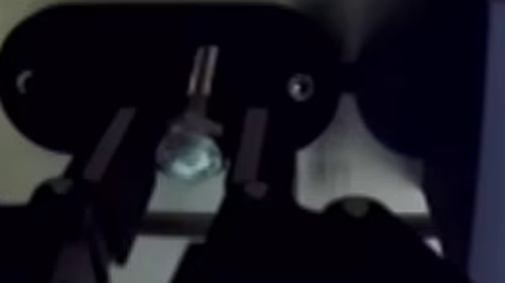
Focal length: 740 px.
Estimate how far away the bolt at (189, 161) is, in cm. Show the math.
Physical size ≈ 1.2 cm
Edges: (183, 179), (200, 132)
Apparent size = √((200 - 183)² + (179 - 132)²) = 50 px
Distance = focal length · physical size / apparent size = 740 · 1.2 / 50 = 17.8 cm
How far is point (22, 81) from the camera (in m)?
0.207
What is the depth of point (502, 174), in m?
0.153
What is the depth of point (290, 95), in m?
0.211
